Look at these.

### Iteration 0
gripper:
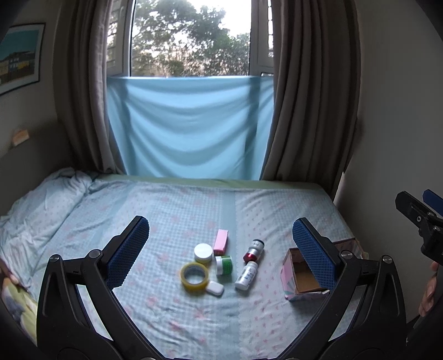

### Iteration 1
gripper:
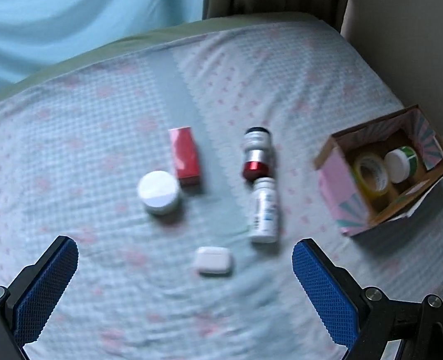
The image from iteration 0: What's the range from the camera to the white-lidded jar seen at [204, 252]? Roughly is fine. 567 mm

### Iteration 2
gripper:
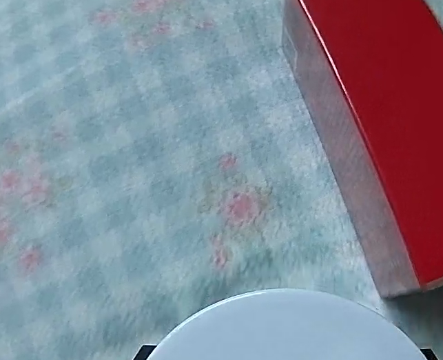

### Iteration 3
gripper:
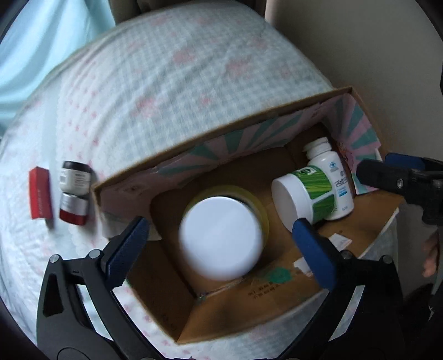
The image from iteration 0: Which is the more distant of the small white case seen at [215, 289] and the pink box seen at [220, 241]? the pink box
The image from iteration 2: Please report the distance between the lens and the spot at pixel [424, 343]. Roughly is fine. 119 mm
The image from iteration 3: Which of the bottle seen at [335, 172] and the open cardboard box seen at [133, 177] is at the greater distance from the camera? the bottle
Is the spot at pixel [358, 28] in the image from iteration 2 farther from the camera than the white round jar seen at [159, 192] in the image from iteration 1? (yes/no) no
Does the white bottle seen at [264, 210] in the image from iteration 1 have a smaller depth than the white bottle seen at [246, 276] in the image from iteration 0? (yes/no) yes
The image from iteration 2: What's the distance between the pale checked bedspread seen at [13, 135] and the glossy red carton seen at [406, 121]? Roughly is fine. 143 mm
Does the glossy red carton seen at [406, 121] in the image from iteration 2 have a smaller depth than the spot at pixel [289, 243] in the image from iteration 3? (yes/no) yes
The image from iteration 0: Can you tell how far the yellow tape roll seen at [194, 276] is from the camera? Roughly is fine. 514 mm
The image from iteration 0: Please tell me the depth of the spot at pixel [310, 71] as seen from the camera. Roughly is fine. 738 mm
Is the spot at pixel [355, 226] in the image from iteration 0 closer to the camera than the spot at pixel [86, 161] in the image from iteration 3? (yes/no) no
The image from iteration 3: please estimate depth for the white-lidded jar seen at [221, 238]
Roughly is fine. 168 mm
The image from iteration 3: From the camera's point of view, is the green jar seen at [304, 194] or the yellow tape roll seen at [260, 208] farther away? the yellow tape roll
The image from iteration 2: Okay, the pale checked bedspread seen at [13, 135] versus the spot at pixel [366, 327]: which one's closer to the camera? the spot at pixel [366, 327]
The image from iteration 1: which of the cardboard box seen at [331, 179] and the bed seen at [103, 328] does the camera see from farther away the cardboard box
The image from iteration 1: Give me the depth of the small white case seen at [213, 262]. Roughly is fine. 395 mm
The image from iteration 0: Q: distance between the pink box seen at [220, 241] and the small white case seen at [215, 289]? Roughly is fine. 193 mm
